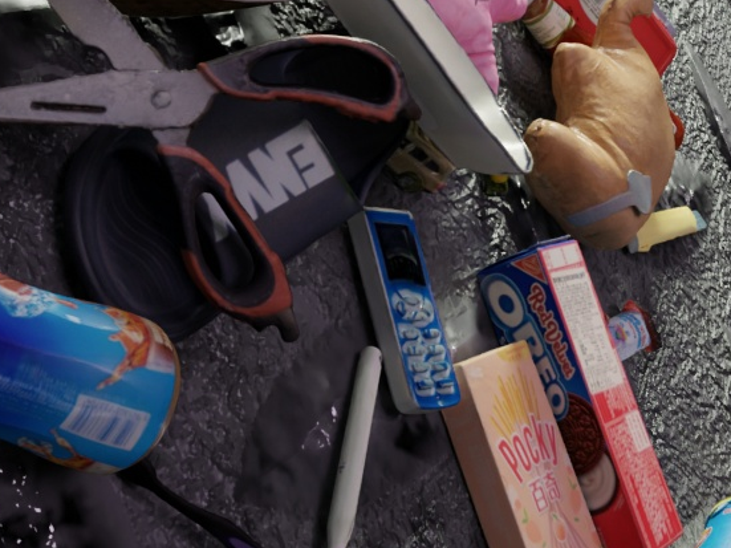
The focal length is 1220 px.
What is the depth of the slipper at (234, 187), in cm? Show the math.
Edge pixels: (57, 187), (370, 187)
Actual size across the line of sight ~ 16.1 cm
Size in pixels = 370 - 57 = 313 px
Depth = focal length * actual size / size in pixels = 1220 * 16.1 / 313 = 62.8 cm
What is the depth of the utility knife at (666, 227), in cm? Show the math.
Edge pixels: (626, 247), (703, 217)
Actual size across the line of sight ~ 7.3 cm
Size in pixels = sqrt((703 - 626)**2 + (247 - 217)**2) = 83 px
Depth = focal length * actual size / size in pixels = 1220 * 7.3 / 83 = 107.3 cm
